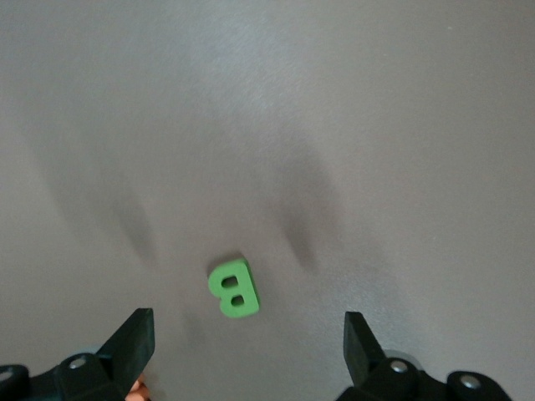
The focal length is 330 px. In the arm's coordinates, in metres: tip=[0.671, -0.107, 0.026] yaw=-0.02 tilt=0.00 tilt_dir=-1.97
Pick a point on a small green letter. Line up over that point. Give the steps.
Small green letter: pixel (231, 284)
Spot straight below the gripper: (252, 307)
Offset right in the image: about -0.012 m
Offset up in the image: about 0.014 m
Image right, in the arm's axes = (cos(yaw), sin(yaw)) = (cos(-0.02), sin(-0.02)) = (1.000, -0.020)
Image up, in the arm's axes = (-sin(yaw), cos(yaw)) = (0.020, 1.000)
Move = offset right * image right + offset up * image up = -0.012 * (1.000, -0.020) + 0.014 * (0.020, 1.000) = (-0.012, 0.014) m
Target = tip + move = (0.671, -0.107) + (-0.012, 0.014) = (0.659, -0.093) m
Distance to move = sqrt((-0.012)^2 + 0.014^2) = 0.018 m
Lined up before moving (within 0.02 m)? 0.018 < 0.02, so yes
